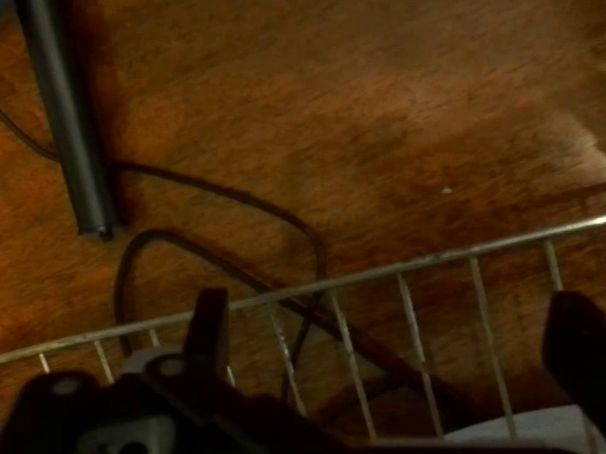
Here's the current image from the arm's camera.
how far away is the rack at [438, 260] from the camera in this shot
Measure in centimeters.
22.4 centimeters.
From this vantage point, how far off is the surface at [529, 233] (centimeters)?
The depth is 21.8 centimeters.
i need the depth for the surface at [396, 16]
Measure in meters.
Close to 0.216 meters.
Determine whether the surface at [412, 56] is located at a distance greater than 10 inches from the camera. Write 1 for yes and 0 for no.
0
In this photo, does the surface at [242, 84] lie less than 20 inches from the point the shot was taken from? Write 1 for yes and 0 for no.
1
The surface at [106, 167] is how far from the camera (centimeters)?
The depth is 22.3 centimeters.
